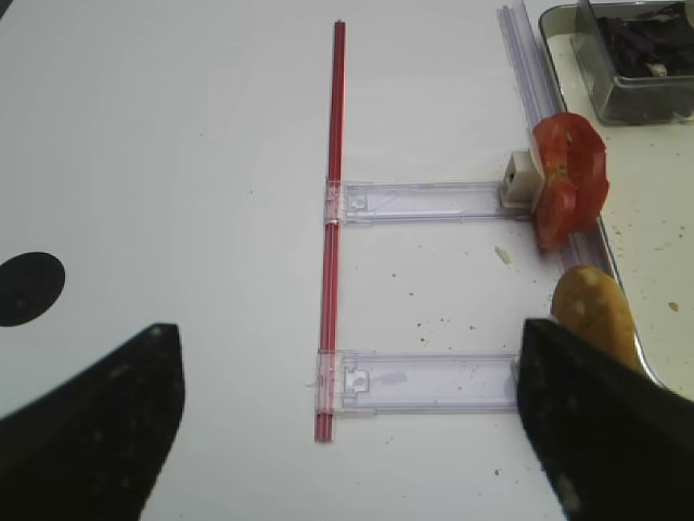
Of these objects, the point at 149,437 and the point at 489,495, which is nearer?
the point at 149,437

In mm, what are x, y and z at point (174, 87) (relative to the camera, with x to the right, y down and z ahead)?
(-161, -137, 493)

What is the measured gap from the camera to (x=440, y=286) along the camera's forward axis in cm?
36.6

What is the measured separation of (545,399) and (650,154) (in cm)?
37.8

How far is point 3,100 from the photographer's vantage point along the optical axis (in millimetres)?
499

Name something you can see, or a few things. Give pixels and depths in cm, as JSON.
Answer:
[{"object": "tomato slices", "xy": [567, 178], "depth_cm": 34.4}]

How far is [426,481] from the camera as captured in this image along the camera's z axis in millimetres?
299

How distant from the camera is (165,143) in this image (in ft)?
1.49

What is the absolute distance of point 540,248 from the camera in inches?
14.86

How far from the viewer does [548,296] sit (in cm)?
35.6

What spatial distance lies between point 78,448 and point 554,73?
460 millimetres

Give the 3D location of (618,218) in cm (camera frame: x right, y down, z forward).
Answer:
(19.4, -1.2, 38.4)

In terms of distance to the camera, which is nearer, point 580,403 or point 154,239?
point 580,403

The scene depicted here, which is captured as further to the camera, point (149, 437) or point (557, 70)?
point (557, 70)

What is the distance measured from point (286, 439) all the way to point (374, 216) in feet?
0.55

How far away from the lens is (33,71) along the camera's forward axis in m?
0.52

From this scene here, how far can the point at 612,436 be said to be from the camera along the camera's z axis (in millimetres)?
83

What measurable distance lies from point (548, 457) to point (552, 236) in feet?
0.85
